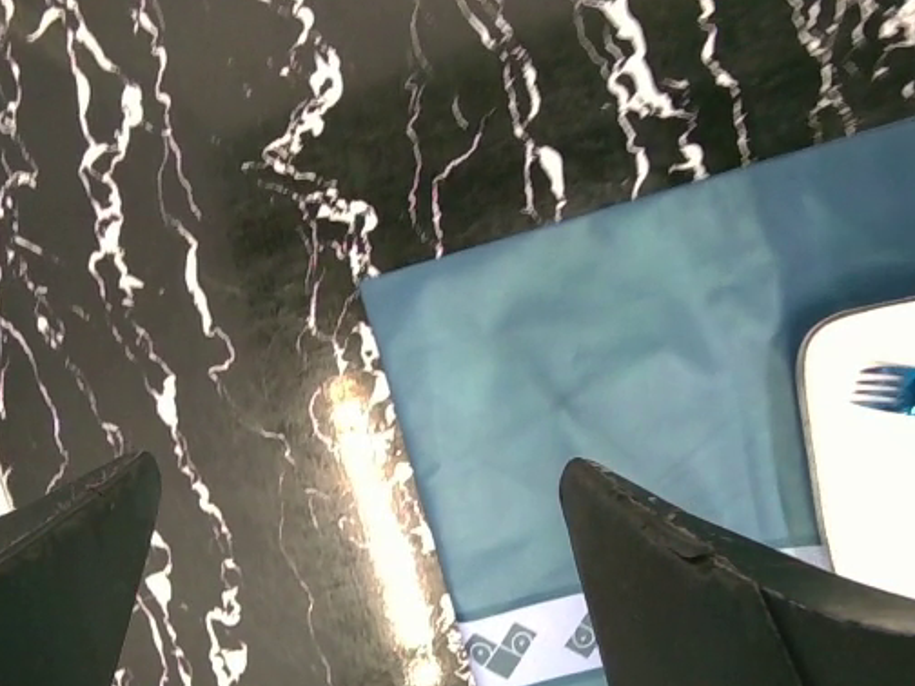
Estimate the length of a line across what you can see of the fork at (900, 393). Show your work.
Real span ≈ 2.2 cm
Endpoints: (897, 412), (906, 365)
Span in the image = √((906 - 897)² + (412 - 365)²) = 48 px
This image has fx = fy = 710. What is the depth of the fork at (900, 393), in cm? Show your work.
Distance = focal length · real span / span in the image = 710 · 2.2 / 48 = 32.5 cm
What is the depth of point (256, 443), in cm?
39.6
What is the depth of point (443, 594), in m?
0.397
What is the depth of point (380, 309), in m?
0.378
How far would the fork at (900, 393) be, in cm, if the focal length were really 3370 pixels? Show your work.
Distance = focal length · real span / span in the image = 3370 · 2.2 / 48 = 154.5 cm
